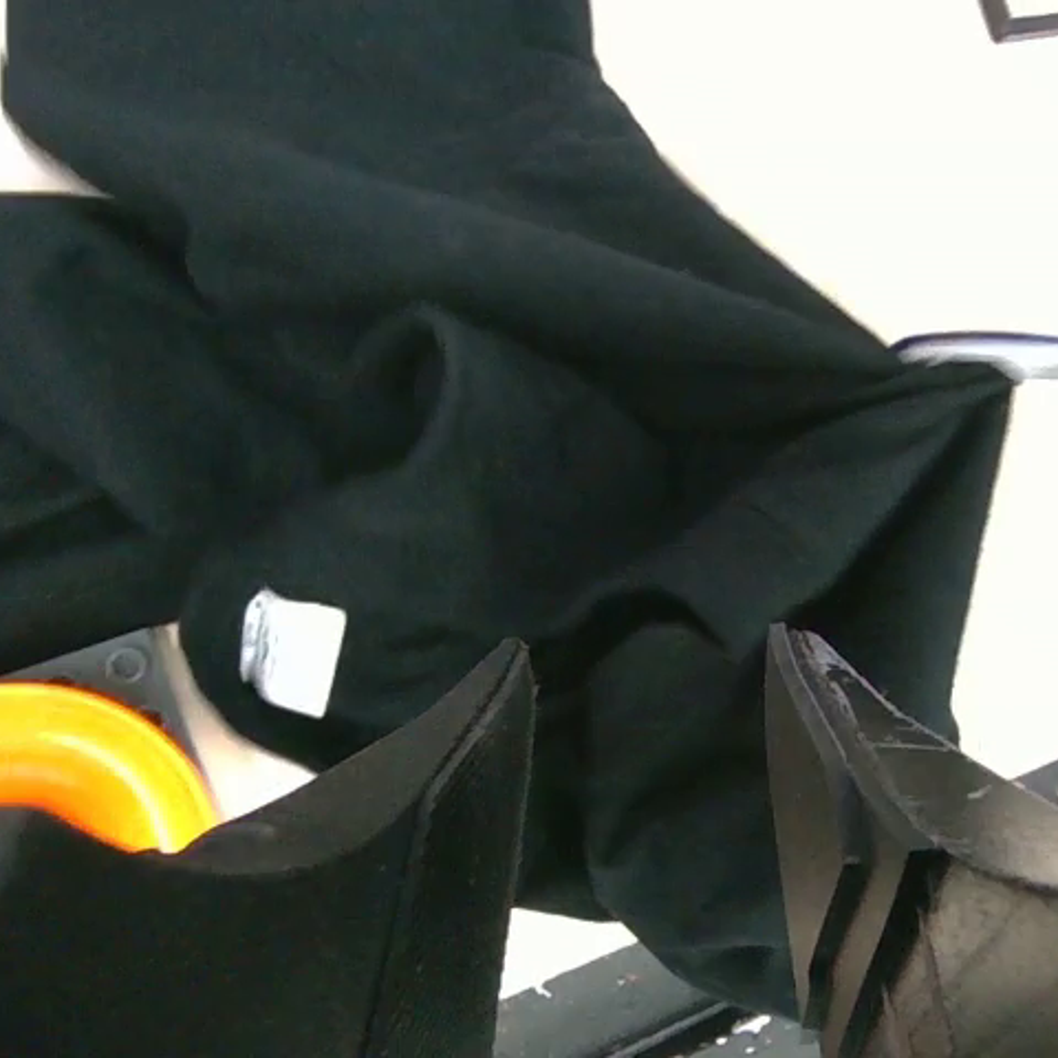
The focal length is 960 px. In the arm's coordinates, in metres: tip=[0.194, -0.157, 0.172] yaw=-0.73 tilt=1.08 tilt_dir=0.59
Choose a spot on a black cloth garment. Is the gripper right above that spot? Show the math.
Black cloth garment: pixel (400, 373)
Spot straight below the gripper: (441, 663)
Offset right in the picture ≈ -0.023 m
Offset up in the picture ≈ 0.078 m
Picture right, in the arm's axes = (cos(yaw), sin(yaw)) = (cos(-0.73), sin(-0.73)) = (0.745, -0.667)
Picture up, in the arm's axes = (-sin(yaw), cos(yaw)) = (0.667, 0.745)
Move = offset right × picture right + offset up × picture up = -0.023 × (0.745, -0.667) + 0.078 × (0.667, 0.745) = (0.035, 0.073) m
Target = tip + move = (0.194, -0.157) + (0.035, 0.073) = (0.229, -0.084) m
Distance to move = √(0.035² + 0.073²) = 0.081 m
Lined up (within 0.02 m)? 0.081 ≥ 0.02, so no
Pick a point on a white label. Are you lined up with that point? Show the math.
White label: pixel (289, 629)
Spot straight below the gripper: (441, 663)
Offset right in the picture ≈ -0.047 m
Offset up in the picture ≈ 0.009 m
Picture right, in the arm's axes = (cos(yaw), sin(yaw)) = (cos(-0.73), sin(-0.73)) = (0.745, -0.667)
Picture up, in the arm's axes = (-sin(yaw), cos(yaw)) = (0.667, 0.745)
Move = offset right × picture right + offset up × picture up = -0.047 × (0.745, -0.667) + 0.009 × (0.667, 0.745) = (-0.029, 0.038) m
Target = tip + move = (0.194, -0.157) + (-0.029, 0.038) = (0.165, -0.119) m
Distance to move = √((-0.029)² + 0.038²) = 0.048 m
Lined up (within 0.02 m)? 0.048 ≥ 0.02, so no
